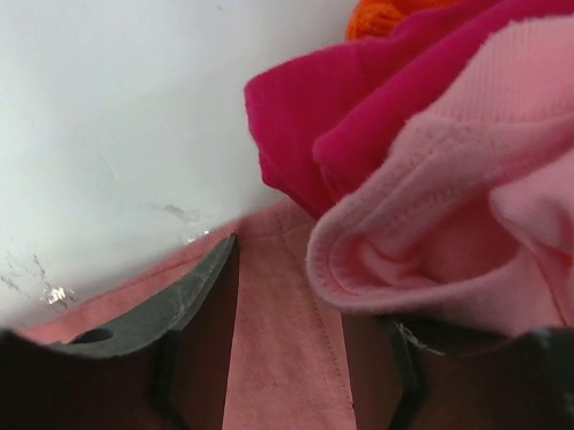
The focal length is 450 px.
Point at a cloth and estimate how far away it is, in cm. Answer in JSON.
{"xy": [424, 242], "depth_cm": 8.1}
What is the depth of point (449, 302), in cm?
7.5
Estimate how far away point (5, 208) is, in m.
0.167
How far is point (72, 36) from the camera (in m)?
0.154
